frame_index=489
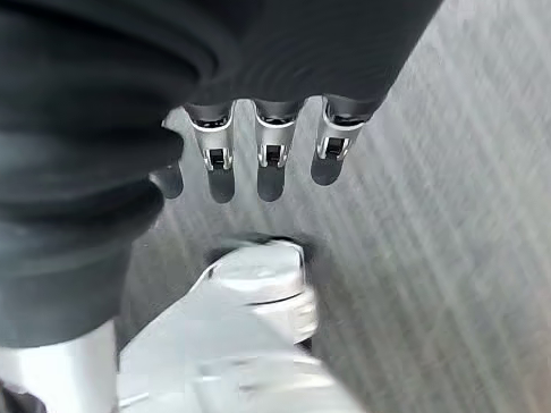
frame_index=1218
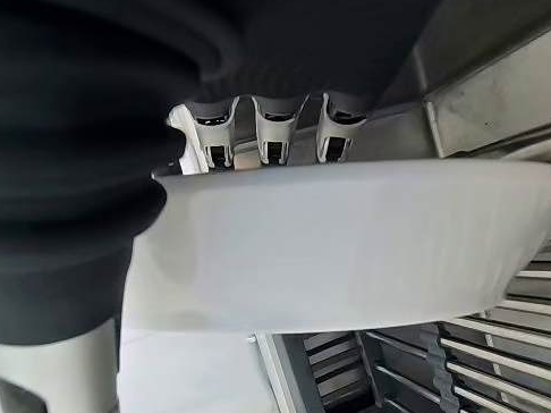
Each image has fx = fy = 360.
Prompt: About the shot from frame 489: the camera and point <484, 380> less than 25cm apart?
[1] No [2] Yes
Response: [1]

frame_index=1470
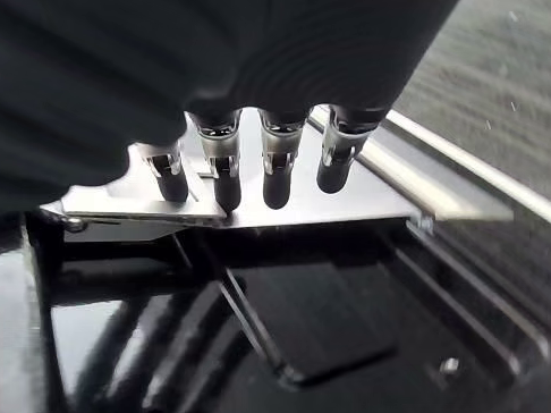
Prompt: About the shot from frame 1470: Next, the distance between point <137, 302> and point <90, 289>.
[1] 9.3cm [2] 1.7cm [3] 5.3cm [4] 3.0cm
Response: [2]

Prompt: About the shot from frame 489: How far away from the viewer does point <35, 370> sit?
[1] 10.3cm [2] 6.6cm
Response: [2]

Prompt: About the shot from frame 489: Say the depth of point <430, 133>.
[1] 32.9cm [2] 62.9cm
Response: [2]

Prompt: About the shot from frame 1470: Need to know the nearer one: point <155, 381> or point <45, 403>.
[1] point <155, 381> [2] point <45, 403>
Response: [2]

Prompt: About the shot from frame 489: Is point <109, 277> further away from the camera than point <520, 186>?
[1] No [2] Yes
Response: [1]

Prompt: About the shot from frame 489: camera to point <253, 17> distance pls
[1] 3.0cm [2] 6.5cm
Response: [2]

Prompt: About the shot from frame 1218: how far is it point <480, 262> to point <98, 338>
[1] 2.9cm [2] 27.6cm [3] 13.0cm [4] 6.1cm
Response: [3]

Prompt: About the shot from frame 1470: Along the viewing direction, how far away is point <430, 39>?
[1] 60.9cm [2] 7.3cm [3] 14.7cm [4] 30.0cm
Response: [2]

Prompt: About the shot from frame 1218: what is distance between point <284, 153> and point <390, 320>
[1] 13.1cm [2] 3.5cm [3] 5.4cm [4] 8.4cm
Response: [4]

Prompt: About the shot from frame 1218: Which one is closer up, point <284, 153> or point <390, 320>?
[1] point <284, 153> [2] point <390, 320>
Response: [2]

